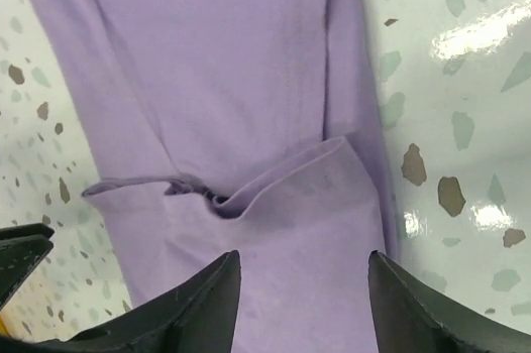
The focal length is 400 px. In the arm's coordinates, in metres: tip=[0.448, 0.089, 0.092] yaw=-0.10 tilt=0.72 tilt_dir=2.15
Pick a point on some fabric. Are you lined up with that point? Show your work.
Fabric: at (219, 79)
Spot straight below the gripper: (370, 208)
Error right in the image ≈ -0.097 m
Error up in the image ≈ 0.064 m
Image right, in the arm's axes = (cos(yaw), sin(yaw)) = (cos(-0.10), sin(-0.10)) = (0.995, -0.100)
Image up, in the arm's axes = (-sin(yaw), cos(yaw)) = (0.100, 0.995)
Move = error right × image right + error up × image up = -0.097 × (0.995, -0.100) + 0.064 × (0.100, 0.995) = (-0.090, 0.073) m
New position = tip + move = (0.448, 0.089) + (-0.090, 0.073) = (0.358, 0.162) m
Length of the move = √((-0.090)² + 0.073²) = 0.116 m
Lined up (within 0.02 m)? 0.116 ≥ 0.02, so no
